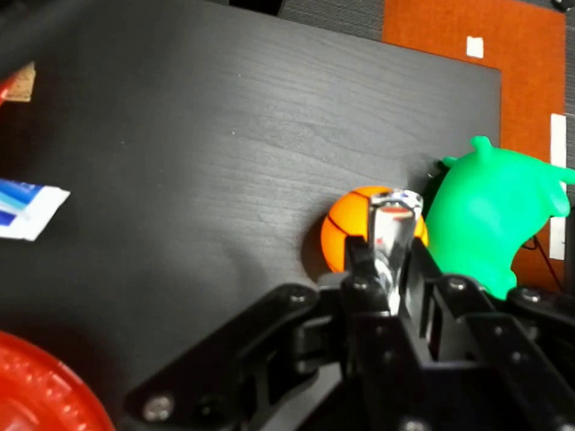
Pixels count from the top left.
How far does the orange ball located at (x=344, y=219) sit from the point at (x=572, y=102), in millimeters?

Just about 1492 millimeters.

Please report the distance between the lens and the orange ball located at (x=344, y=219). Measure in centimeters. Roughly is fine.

The orange ball located at (x=344, y=219) sits about 25 centimeters away.

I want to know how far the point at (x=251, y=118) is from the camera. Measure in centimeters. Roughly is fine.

About 29 centimeters.

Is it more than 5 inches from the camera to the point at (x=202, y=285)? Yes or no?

Yes.

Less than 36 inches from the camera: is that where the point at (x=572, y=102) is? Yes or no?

No.

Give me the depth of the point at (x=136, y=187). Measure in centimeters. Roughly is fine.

The point at (x=136, y=187) sits about 27 centimeters away.

